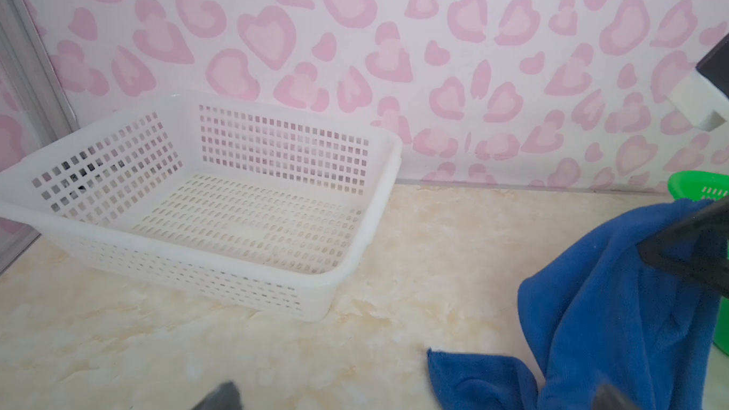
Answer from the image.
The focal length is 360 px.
**Relative to the blue towel at (615, 323), where is the white basket at (224, 198) along the camera's left/right, up/down and forward/back axes?**
41 centimetres to the left, 9 centimetres up, 22 centimetres forward

**Would the white basket at (224, 198) be narrow enough to fit between fingers spread 60 centimetres apart? (Y/N)**
Y

